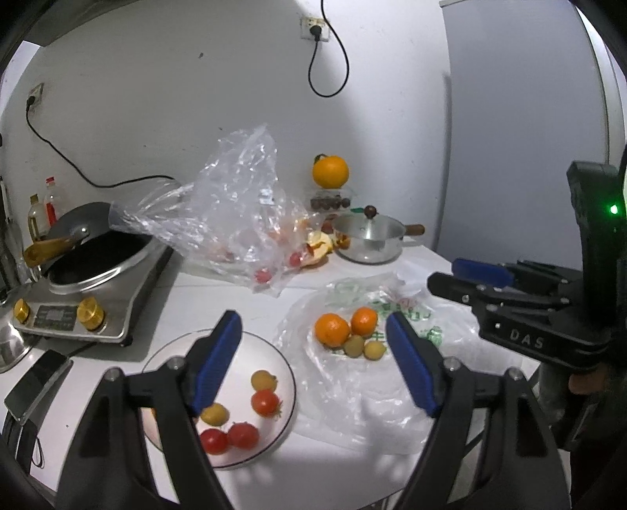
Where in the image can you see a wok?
(93,255)

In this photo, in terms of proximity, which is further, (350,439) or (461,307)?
(461,307)

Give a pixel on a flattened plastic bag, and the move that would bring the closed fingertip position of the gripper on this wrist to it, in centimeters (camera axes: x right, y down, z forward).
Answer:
(352, 392), offset (4.4, 11.5, 9.4)

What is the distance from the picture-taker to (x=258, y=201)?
411 millimetres

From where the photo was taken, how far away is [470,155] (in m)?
0.509

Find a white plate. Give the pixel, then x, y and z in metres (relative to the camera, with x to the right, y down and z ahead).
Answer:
[274,353], at (-0.041, 0.110, 0.246)

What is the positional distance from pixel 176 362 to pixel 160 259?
0.360 m

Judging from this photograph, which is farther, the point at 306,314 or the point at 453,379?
the point at 306,314

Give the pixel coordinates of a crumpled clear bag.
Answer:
[243, 212]

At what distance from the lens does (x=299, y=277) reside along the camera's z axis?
0.444 meters

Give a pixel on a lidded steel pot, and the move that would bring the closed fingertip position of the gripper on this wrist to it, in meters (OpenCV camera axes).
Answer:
(368, 235), offset (0.115, -0.071, 0.343)

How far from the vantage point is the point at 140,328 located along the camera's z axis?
11.57 inches

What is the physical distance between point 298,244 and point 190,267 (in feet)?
0.800

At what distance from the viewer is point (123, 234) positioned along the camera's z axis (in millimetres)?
370

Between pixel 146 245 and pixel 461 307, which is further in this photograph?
pixel 146 245

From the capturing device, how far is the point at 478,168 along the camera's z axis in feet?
1.636

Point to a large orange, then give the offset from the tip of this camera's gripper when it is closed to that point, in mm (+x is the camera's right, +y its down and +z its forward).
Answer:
(330, 170), offset (47, -242, 445)

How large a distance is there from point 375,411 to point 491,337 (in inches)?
6.53

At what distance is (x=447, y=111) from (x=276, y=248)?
89.3 centimetres

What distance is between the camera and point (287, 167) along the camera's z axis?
0.660 m

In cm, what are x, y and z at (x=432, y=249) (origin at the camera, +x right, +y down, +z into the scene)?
(54.1, -1.8, 98.4)

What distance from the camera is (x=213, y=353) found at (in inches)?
3.22

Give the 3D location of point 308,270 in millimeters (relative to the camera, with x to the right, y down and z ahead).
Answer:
(-5, 34, 468)
